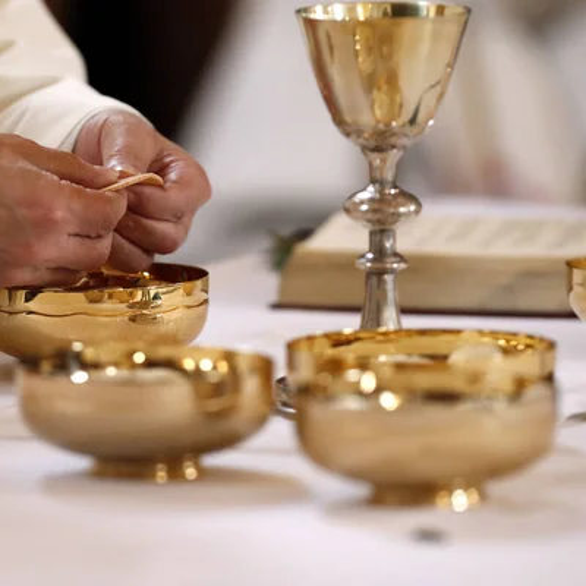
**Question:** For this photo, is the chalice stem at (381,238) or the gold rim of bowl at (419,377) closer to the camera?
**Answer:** gold rim of bowl

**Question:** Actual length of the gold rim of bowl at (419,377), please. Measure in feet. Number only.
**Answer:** 0.4

